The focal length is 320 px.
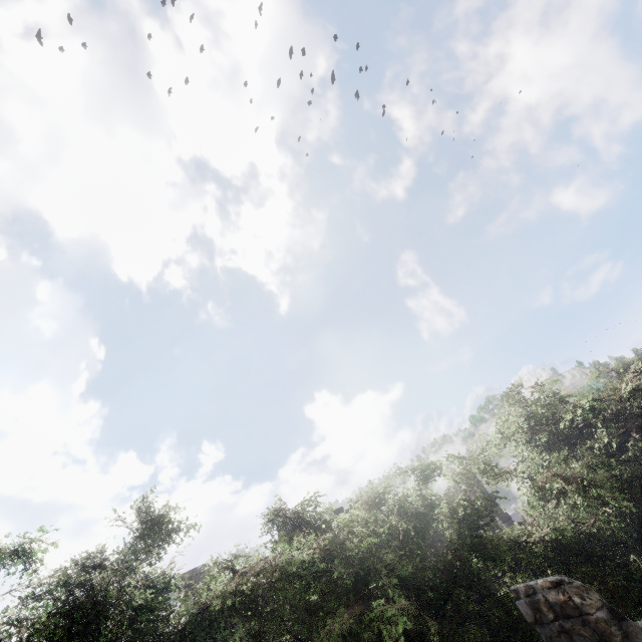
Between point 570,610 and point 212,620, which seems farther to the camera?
point 212,620

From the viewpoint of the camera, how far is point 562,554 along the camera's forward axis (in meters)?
12.3

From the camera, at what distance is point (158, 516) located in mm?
7688

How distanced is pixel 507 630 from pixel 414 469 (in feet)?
17.2

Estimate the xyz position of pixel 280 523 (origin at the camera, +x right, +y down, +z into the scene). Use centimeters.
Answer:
(-141, 701, 1112)

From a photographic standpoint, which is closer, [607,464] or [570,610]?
[570,610]

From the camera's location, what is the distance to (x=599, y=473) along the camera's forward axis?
9.73 metres

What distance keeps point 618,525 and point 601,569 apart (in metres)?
1.61

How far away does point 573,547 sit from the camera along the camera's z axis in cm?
1283

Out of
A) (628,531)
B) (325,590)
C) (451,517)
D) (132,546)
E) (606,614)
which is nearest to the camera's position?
(606,614)

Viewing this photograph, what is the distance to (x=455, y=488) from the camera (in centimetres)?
2612

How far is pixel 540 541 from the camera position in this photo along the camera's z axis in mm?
12133

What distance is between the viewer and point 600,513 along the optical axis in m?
11.6

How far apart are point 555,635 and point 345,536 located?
13.0 feet

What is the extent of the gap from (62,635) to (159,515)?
93.8 inches

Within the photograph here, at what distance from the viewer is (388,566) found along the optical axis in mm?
7512

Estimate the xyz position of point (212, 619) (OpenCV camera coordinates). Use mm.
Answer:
(-2411, 6609, 7109)

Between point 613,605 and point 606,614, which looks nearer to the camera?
point 606,614

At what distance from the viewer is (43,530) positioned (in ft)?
18.5

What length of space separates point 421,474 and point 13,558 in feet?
36.8

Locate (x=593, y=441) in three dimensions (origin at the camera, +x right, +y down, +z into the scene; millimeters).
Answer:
(9790, 4345, 11539)

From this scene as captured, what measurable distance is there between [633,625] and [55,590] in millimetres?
9544

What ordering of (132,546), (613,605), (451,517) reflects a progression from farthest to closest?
(613,605) → (451,517) → (132,546)
